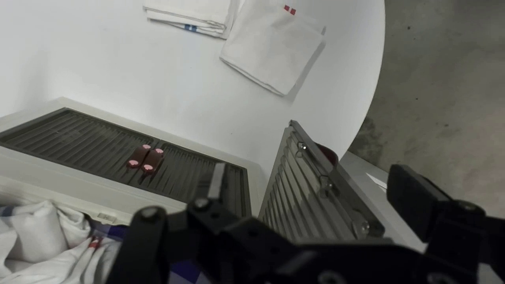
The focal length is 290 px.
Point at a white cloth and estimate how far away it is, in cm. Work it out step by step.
Pixel: (274, 42)
Endpoints: (235, 22), (307, 63)
Span in pixels = sqrt((307 - 235)**2 + (63 - 22)**2) = 83 px
Real span ~ 16.8 cm
Depth = focal length * real span / span in pixels = 290 * 16.8 / 83 = 58.7 cm
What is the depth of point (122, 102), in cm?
63.3
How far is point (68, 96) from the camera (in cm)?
62.6
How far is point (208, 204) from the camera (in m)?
0.115
